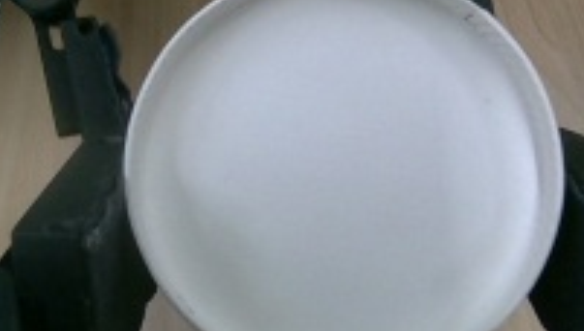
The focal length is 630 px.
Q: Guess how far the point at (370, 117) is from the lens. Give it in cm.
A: 8.0 centimeters.
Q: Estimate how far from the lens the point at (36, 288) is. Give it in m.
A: 0.070 meters.
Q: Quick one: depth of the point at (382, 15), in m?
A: 0.080 meters.
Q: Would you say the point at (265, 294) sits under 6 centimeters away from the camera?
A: No.
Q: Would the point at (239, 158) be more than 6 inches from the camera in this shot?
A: No.
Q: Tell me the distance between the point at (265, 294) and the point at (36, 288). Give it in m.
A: 0.027 meters.
